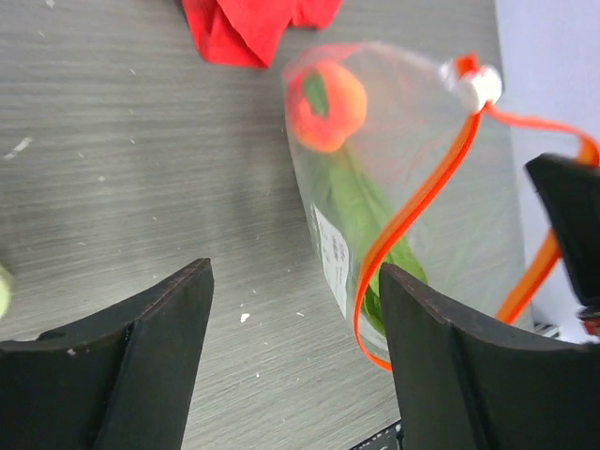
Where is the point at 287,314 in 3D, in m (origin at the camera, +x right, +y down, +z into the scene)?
(-0.014, 0.095, 0.396)

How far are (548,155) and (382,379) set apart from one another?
35.0 cm

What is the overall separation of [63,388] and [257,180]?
336mm

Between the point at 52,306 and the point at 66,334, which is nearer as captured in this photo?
the point at 66,334

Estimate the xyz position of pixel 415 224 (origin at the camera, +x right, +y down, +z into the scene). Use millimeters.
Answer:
(156, -3, 497)

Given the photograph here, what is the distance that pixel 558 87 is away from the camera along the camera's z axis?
58.0 centimetres

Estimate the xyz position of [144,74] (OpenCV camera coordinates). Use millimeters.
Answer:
(-142, -138, 331)

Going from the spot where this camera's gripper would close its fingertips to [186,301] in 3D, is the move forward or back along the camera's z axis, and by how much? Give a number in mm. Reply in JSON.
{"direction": "back", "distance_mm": 35}

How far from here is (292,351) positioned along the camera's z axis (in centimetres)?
39.8

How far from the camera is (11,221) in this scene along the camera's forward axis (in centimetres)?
28.1

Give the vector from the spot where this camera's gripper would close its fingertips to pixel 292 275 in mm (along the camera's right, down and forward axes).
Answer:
(-7, 36, 251)

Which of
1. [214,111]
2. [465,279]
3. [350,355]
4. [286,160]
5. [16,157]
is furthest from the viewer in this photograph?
[465,279]

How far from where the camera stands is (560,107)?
58.2 centimetres

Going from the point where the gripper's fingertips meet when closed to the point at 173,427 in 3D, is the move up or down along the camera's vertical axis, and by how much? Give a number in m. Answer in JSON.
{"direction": "down", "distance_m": 0.041}

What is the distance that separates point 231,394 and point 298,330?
0.308 ft

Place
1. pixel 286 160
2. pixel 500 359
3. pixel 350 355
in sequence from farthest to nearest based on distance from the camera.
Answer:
pixel 350 355
pixel 286 160
pixel 500 359

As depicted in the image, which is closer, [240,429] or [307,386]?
[240,429]

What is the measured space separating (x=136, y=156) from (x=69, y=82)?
7.6 cm

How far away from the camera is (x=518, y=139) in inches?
24.39

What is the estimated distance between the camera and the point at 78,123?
0.998ft

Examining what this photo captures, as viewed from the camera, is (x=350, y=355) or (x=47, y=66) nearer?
(x=47, y=66)

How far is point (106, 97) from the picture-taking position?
31.5 centimetres

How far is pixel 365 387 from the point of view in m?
0.446

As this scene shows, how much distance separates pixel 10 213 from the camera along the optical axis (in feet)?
0.920

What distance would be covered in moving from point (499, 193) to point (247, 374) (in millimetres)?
481

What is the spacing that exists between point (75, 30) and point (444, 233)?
0.486 metres

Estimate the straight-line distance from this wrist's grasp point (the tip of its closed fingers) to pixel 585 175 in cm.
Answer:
15.3
